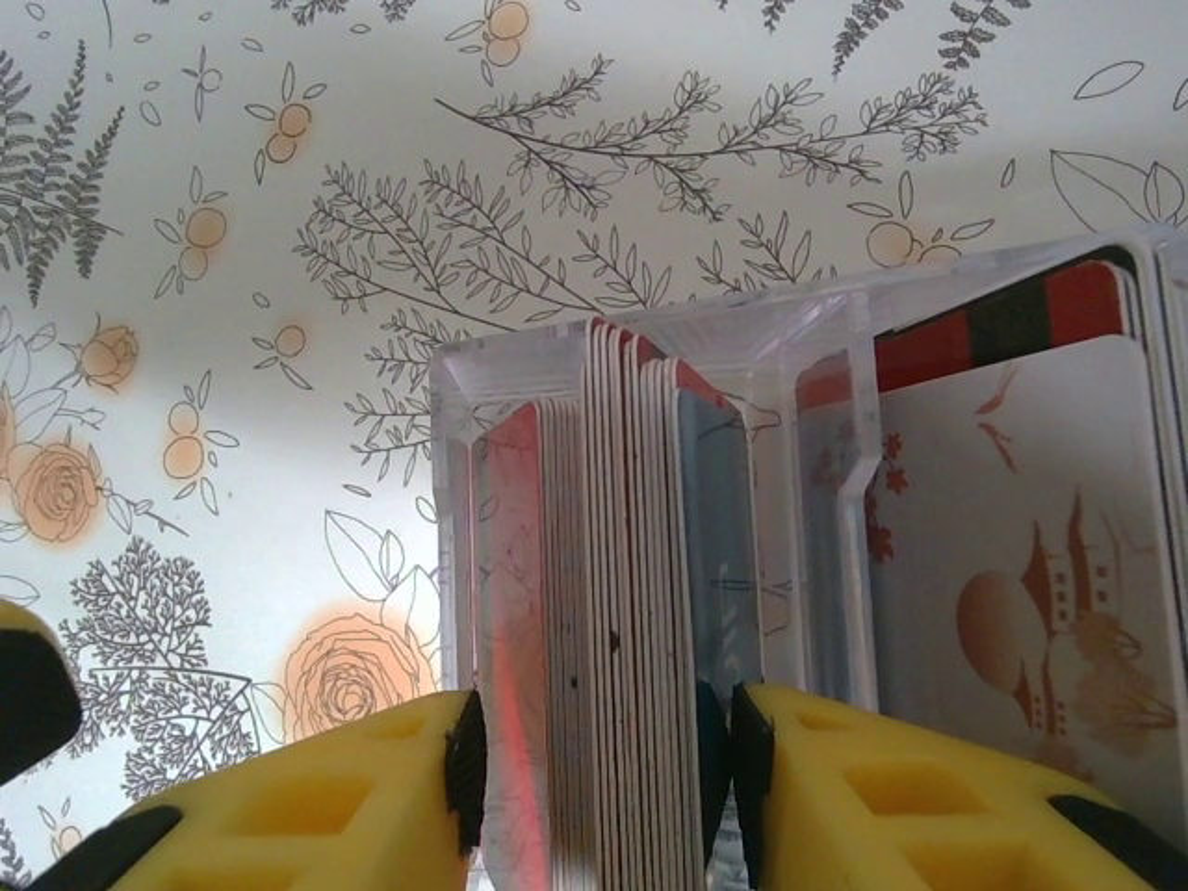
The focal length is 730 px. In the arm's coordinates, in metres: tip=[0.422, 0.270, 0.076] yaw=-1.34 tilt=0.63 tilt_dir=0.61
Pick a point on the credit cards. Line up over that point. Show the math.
Credit cards: pixel (615, 594)
Going straight down, the gripper lands at: (608, 721)
Gap right in the image ≈ 0.005 m
Gap up in the image ≈ 0.017 m
Image right, in the arm's axes = (cos(yaw), sin(yaw)) = (cos(-1.34), sin(-1.34)) = (0.229, -0.973)
Image up, in the arm's axes = (-sin(yaw), cos(yaw)) = (0.973, 0.229)
Move = gap right * image right + gap up * image up = 0.005 * (0.229, -0.973) + 0.017 * (0.973, 0.229) = (0.018, -0.001) m
Target = tip + move = (0.422, 0.270) + (0.018, -0.001) = (0.440, 0.269) m
Length of the move = sqrt(0.018^2 + (-0.001)^2) = 0.018 m
Lined up to begin with (within 0.02 m)? 0.018 < 0.02, so yes
